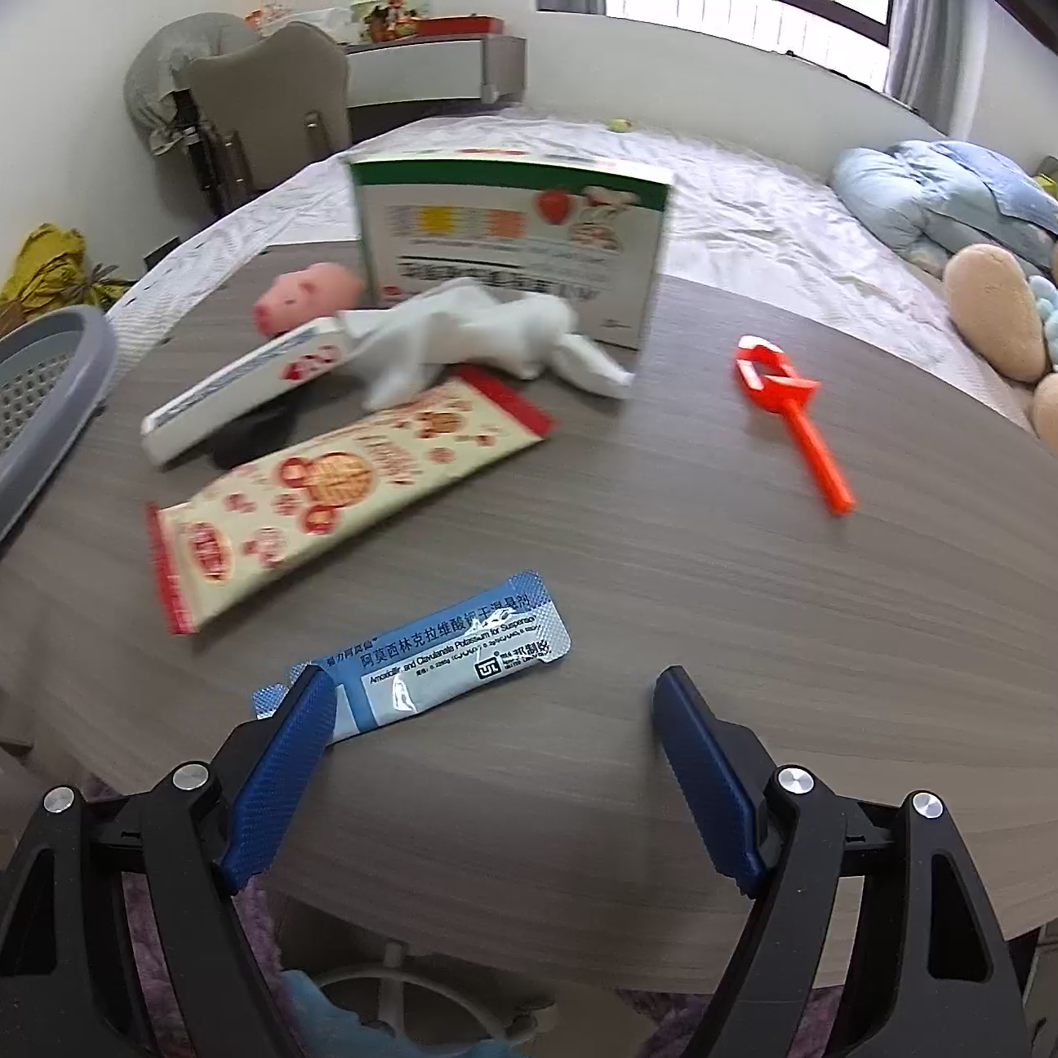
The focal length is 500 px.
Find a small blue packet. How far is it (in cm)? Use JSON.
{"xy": [508, 628], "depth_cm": 12.5}
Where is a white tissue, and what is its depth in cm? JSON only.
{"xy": [454, 322], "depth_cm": 16.0}
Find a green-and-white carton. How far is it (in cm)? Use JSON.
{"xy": [567, 226], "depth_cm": 16.0}
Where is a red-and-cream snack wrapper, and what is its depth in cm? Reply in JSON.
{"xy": [273, 513], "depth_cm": 13.3}
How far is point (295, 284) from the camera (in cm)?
18.0
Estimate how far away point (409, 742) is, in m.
0.117
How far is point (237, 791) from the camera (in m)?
0.069
